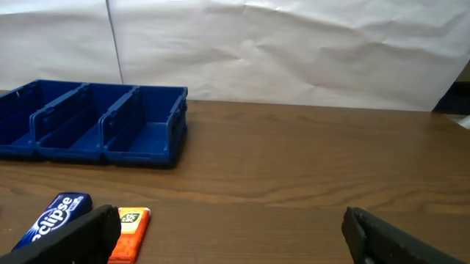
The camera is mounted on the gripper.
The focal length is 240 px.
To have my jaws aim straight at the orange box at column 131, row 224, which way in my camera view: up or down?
Camera frame says down.
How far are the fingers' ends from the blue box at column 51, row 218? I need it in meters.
Looks like 0.265 meters.
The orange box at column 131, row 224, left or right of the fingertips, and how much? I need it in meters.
Approximately 0.117 meters to the left.
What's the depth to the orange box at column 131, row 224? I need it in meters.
Its depth is about 0.270 meters.
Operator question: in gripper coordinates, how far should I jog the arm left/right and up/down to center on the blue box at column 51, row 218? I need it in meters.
It's 0.203 meters to the left and 0.132 meters down in the gripper's frame.
